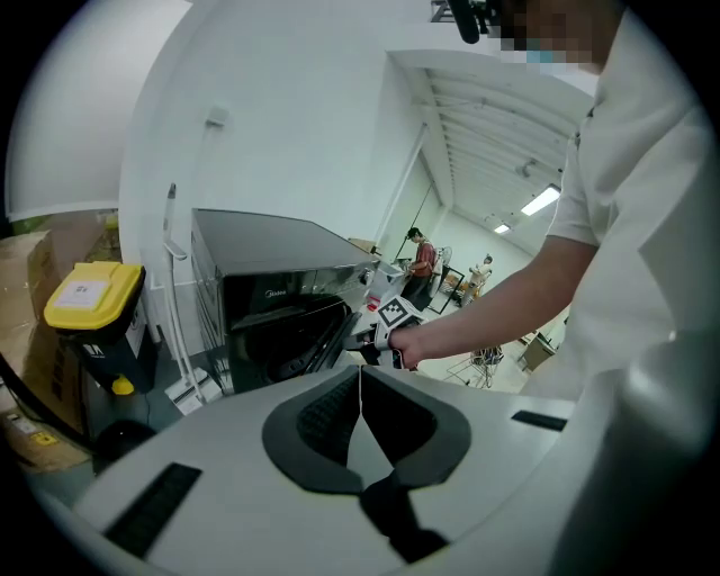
Prompt: is the machine at pixel <270, 293> further away than 60 centimetres from cam
Reply YES or NO.
Response: NO

Prompt: depth check: the spot at <465, 260> vs the spot at <224, 159>, which is farther
Reply in plain English.
Response: Ranking the spot at <465, 260> and the spot at <224, 159> by depth, the farther comes out as the spot at <465, 260>.

Prompt: What's the range from the camera to the spot at <451, 221>? Reply in plain English.
Response: From where the picture was taken, the spot at <451, 221> is about 469 centimetres away.

Prompt: Camera-wise, the spot at <273, 189> or the spot at <471, 147>, which is closer? Reply in plain English.
Response: Between the spot at <273, 189> and the spot at <471, 147>, the one that comes first in depth is the spot at <273, 189>.

Prompt: Let me know whether the spot at <368, 231> is farther from the camera than 100 centimetres. Reply YES or NO.
Response: YES

Prompt: Quick one: depth of the spot at <396, 352>? Reply in plain English.
Response: The camera depth at the spot at <396, 352> is 34 centimetres.

